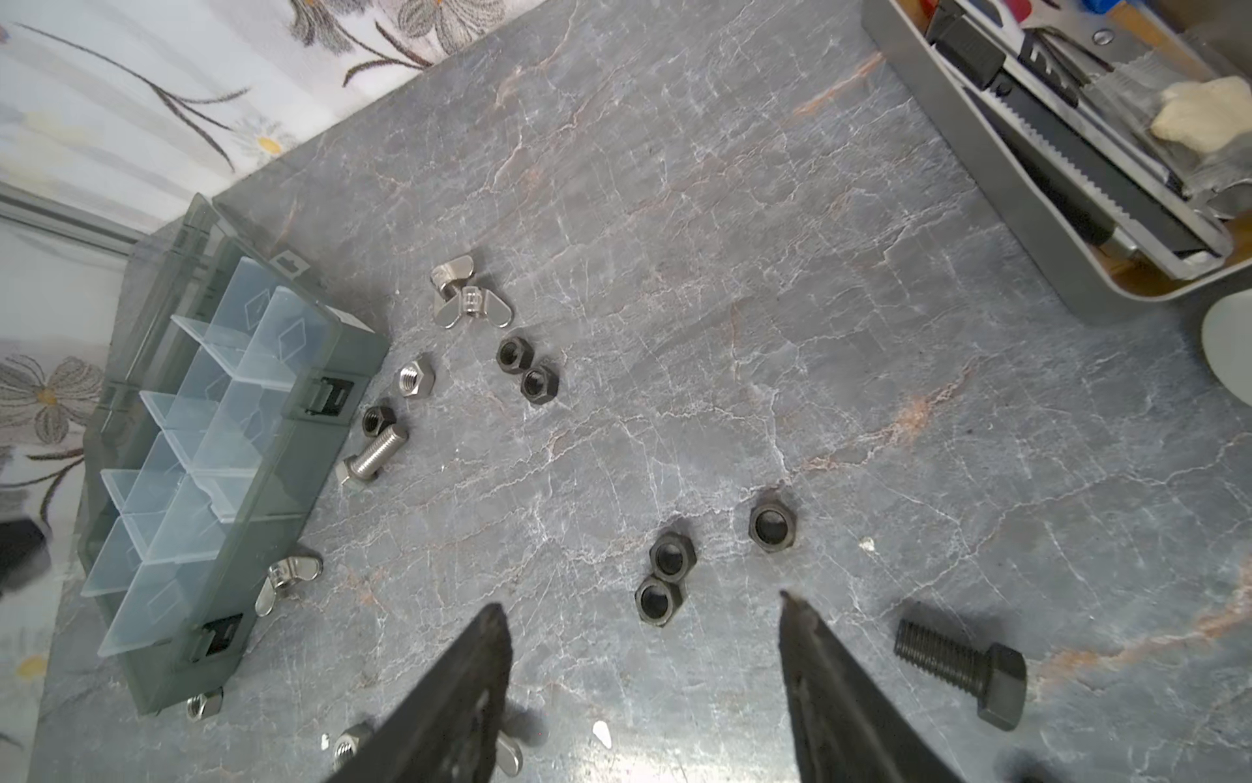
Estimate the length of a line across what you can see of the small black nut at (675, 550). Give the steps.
Actual span ≈ 2.4 cm
Edge pixels: (658, 578), (686, 535)
Apparent span = sqrt((686 - 658)^2 + (578 - 535)^2) = 51 px
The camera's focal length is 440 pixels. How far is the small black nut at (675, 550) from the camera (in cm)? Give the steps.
Distance from the camera = focal length * actual span / apparent span = 440 * 2.4 / 51 = 20.7 cm
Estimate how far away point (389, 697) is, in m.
0.289
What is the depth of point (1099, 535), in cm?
17.1
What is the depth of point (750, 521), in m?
0.210
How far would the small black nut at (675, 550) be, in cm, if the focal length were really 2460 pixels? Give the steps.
Distance from the camera = focal length * actual span / apparent span = 2460 * 2.4 / 51 = 115.8 cm
